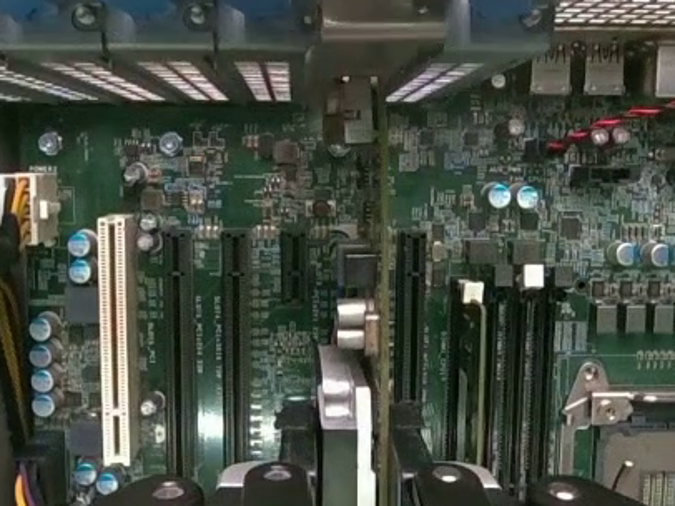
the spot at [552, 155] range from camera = 0.233 m.
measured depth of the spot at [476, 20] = 0.120 m.
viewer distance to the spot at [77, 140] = 0.225 m.
